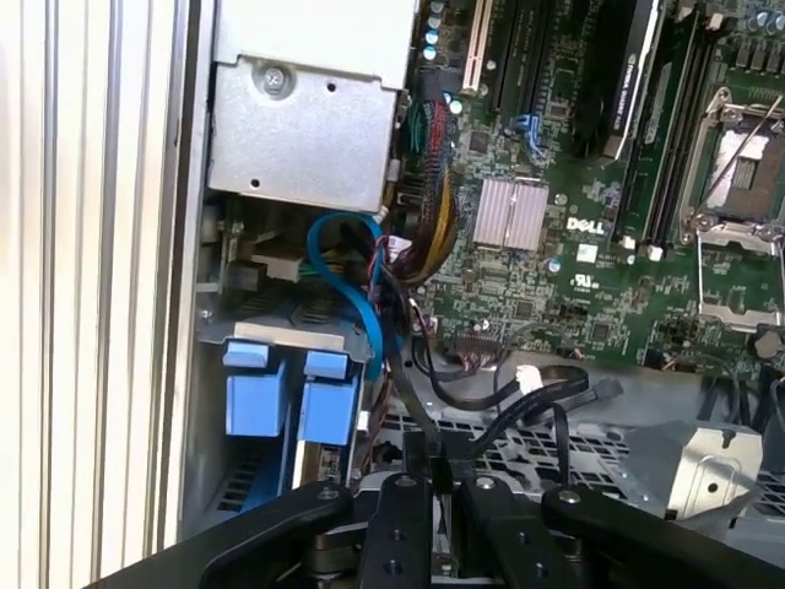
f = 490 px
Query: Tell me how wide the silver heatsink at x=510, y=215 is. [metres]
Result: Somewhere near 0.042 m.
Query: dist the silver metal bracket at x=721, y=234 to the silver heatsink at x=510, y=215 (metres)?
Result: Roughly 0.145 m in a straight line.
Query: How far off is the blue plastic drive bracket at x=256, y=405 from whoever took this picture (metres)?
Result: Close to 0.199 m.
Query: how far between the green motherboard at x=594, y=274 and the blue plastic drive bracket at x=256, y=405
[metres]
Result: Roughly 0.244 m.
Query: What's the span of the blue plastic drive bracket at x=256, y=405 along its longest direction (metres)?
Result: Roughly 0.040 m.
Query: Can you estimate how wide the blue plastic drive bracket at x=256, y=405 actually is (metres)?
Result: My estimate is 0.022 m.
